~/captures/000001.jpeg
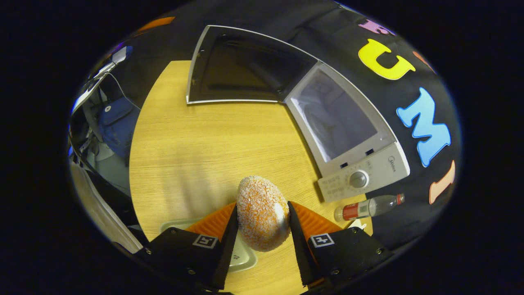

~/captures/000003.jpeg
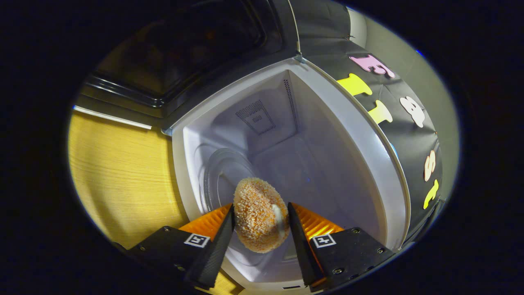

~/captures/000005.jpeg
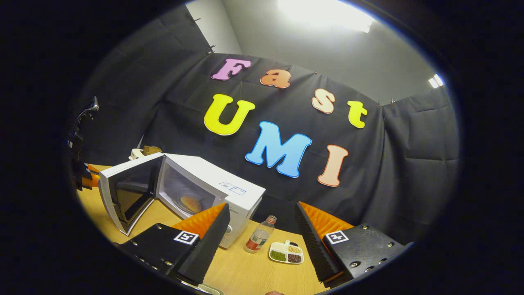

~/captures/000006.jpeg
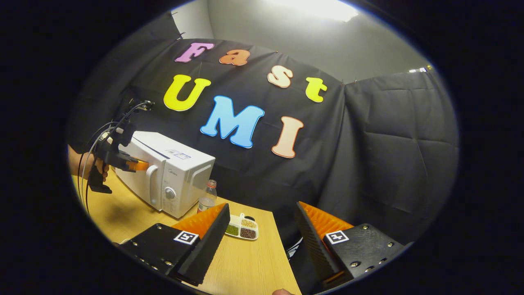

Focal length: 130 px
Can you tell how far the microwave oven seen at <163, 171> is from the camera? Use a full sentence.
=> From the viewpoint of this photo, the microwave oven seen at <163, 171> is 316mm away.
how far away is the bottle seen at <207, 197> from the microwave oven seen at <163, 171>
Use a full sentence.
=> The straight-line distance between the microwave oven seen at <163, 171> and the bottle seen at <207, 197> is 170mm.
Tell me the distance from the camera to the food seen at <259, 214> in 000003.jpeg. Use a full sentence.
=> The food seen at <259, 214> in 000003.jpeg lies at roughly 107mm from the camera.
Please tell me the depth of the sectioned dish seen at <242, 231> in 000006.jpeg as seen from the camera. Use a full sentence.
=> The sectioned dish seen at <242, 231> in 000006.jpeg lies at roughly 439mm from the camera.
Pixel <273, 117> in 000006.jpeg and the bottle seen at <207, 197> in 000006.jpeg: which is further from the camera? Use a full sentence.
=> Between pixel <273, 117> in 000006.jpeg and the bottle seen at <207, 197> in 000006.jpeg, the one lying at greater depth is pixel <273, 117> in 000006.jpeg.
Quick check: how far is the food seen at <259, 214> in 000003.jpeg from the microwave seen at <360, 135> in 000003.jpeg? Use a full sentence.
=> The microwave seen at <360, 135> in 000003.jpeg lies at a distance from the food seen at <259, 214> in 000003.jpeg of about 121mm.
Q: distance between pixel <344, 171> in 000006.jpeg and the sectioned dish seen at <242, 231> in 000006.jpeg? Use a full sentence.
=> The distance from pixel <344, 171> in 000006.jpeg to the sectioned dish seen at <242, 231> in 000006.jpeg is 612mm.
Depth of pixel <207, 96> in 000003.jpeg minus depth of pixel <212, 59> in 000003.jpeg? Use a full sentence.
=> The distance from the camera to pixel <207, 96> in 000003.jpeg exceeds that to pixel <212, 59> in 000003.jpeg by 40mm.
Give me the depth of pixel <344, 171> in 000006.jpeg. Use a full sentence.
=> Seen from the camera, pixel <344, 171> in 000006.jpeg lies at a depth of 618mm.
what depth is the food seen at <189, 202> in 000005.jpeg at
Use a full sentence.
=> Measured from the camera, the food seen at <189, 202> in 000005.jpeg is 461mm away.
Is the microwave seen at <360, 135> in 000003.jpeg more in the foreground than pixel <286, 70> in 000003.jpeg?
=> yes
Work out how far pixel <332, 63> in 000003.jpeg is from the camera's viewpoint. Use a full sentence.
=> The camera sees pixel <332, 63> in 000003.jpeg at a depth of 534mm.
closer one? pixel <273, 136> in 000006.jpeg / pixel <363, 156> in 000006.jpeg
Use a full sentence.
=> Depth-wise, of pixel <273, 136> in 000006.jpeg and pixel <363, 156> in 000006.jpeg, the nearer is pixel <363, 156> in 000006.jpeg.
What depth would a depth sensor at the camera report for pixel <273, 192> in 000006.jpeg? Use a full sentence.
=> The distance from the camera to pixel <273, 192> in 000006.jpeg is 819mm.
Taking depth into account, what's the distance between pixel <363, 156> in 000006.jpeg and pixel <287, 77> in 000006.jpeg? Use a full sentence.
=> Pixel <287, 77> in 000006.jpeg lies at a distance from pixel <363, 156> in 000006.jpeg of about 804mm.
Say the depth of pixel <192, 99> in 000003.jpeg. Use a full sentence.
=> Looking through the camera, pixel <192, 99> in 000003.jpeg is about 139mm away.
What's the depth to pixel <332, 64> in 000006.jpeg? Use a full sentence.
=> The distance between the lens and pixel <332, 64> in 000006.jpeg is 925mm.
